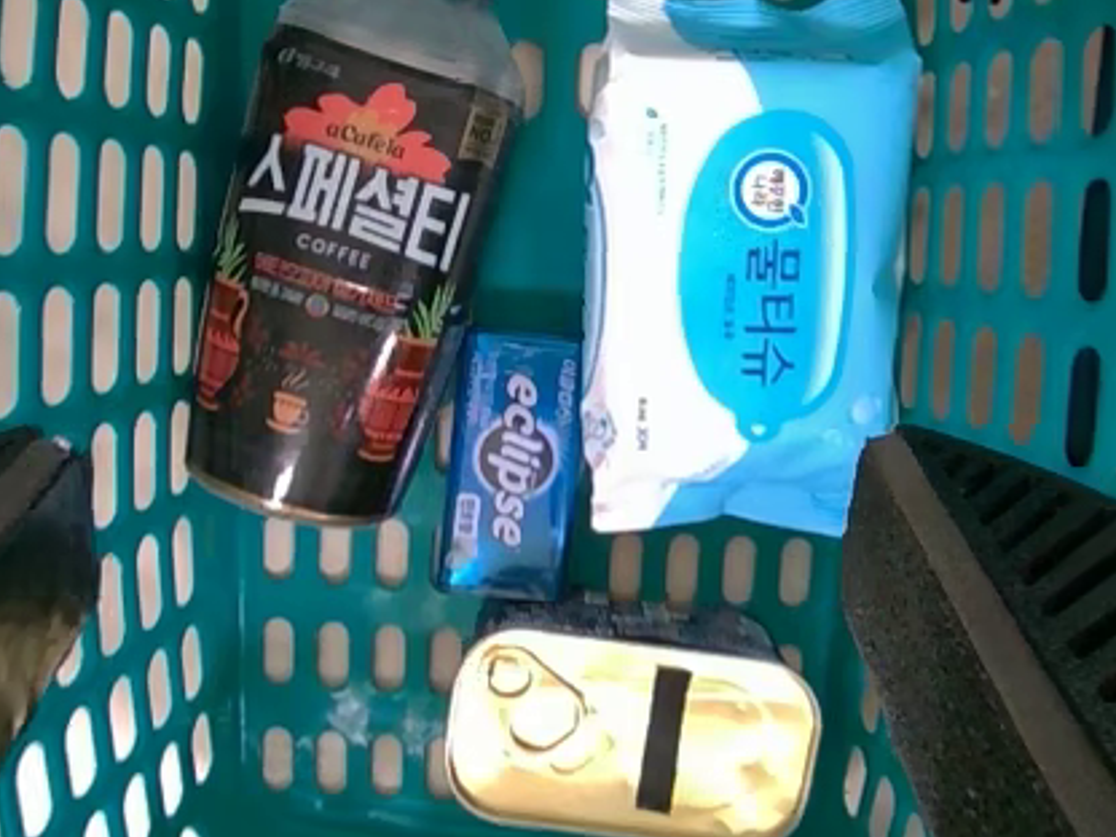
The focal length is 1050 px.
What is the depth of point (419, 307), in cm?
25.7
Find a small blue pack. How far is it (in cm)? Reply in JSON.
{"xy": [508, 476], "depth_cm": 30.1}
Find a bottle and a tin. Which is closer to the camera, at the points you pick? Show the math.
Bottle: pixel (336, 285), depth ≈ 25.1 cm
Tin: pixel (596, 744), depth ≈ 28.5 cm
Depths: 25.1 < 28.5
Closer to the camera: bottle
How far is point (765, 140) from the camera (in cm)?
26.2
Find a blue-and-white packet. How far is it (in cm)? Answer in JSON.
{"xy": [757, 274], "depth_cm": 26.6}
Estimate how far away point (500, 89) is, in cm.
25.3
